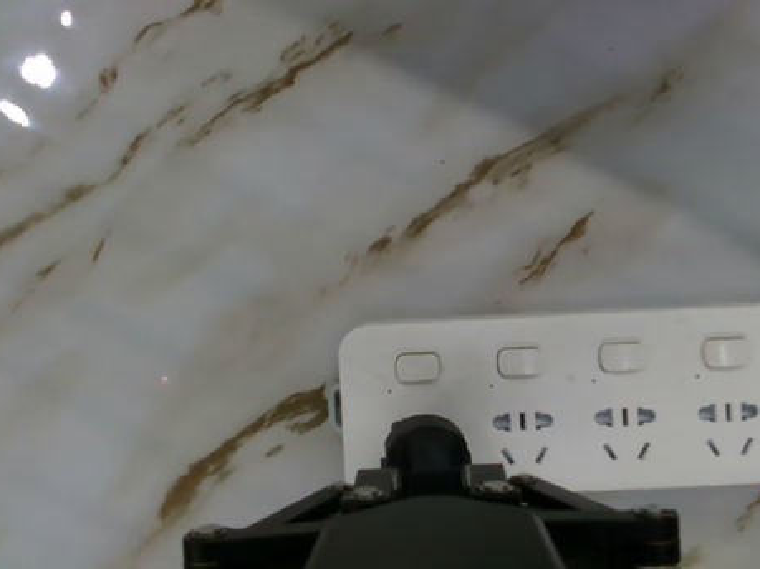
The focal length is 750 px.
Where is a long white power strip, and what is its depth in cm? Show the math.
Location: (666, 397)
Edges: (589, 312), (598, 489)
Apparent size = √((598 − 589)² + (489 − 312)²) = 177 px
Real size ≈ 5.9 cm
Distance = focal length × real size ÷ apparent size = 750 × 5.9 ÷ 177 = 25.0 cm
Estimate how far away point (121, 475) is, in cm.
33.2
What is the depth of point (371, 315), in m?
0.331
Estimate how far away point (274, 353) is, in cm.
33.1
